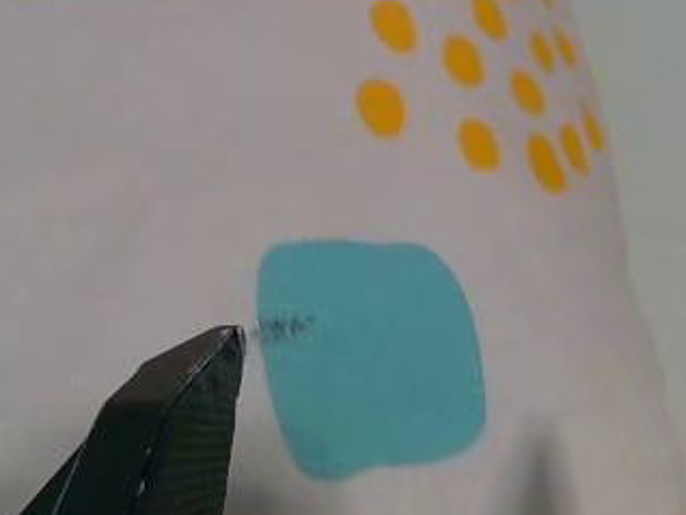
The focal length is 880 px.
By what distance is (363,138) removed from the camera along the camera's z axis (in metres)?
0.202

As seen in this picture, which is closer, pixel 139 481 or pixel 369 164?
pixel 139 481

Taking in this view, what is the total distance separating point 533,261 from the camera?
210mm

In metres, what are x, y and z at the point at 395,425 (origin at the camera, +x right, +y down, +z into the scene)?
(0.011, 0.035, 0.181)

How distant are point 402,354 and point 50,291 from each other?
72 millimetres

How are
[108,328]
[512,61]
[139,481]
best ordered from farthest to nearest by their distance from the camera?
[512,61] → [108,328] → [139,481]

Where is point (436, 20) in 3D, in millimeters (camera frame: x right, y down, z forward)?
(25, -63, 226)

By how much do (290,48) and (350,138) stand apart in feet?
0.088

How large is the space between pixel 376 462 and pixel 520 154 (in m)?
0.090

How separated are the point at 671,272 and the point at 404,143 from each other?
0.201 metres

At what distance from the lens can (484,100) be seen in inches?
8.74

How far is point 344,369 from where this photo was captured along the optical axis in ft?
0.593

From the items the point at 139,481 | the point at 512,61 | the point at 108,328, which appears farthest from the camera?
the point at 512,61

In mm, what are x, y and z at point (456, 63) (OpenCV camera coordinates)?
(30, -51, 223)

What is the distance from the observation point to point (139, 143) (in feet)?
0.621

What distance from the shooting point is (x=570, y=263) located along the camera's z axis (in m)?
0.217

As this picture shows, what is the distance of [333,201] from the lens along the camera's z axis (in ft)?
0.635

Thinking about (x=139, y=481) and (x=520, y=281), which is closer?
(x=139, y=481)

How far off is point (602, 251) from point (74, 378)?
13.8cm

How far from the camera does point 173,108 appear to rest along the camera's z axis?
0.636ft

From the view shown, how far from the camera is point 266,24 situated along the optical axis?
0.208 m

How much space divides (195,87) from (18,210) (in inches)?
1.81

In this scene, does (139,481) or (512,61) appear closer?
(139,481)
